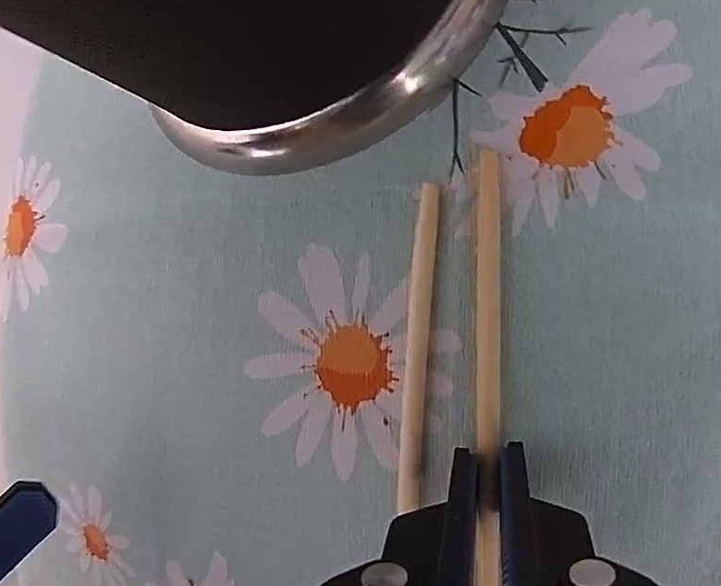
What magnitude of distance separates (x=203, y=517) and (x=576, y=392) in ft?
0.32

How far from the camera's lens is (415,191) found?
0.13 meters

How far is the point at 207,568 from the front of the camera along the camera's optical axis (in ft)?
0.45

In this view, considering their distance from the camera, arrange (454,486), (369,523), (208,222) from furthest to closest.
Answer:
1. (208,222)
2. (369,523)
3. (454,486)

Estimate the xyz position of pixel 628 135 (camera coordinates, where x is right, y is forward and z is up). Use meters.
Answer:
(0.056, 0.111, 0.035)

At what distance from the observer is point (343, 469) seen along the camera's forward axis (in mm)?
127

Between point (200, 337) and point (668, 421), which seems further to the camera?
point (200, 337)

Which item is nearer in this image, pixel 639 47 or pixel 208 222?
pixel 639 47

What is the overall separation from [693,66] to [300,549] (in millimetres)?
146

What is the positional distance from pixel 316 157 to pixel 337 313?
3.7 cm

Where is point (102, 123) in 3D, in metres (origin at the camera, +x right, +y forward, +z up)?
(-0.084, 0.164, 0.053)

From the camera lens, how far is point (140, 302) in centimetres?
15.1

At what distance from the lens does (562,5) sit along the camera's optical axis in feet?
0.39

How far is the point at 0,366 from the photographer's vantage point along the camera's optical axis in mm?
175

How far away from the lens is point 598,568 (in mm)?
72

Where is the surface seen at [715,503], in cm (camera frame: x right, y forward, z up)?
(7.3, 9.8, -4.4)

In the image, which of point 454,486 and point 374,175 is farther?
point 374,175

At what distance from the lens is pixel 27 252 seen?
0.17m

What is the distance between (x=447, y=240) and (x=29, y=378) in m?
0.14

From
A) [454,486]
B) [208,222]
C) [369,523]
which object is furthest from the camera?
[208,222]

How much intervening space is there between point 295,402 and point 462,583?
6.5cm

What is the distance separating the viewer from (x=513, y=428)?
0.375 ft

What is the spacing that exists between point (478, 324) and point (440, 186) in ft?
0.10
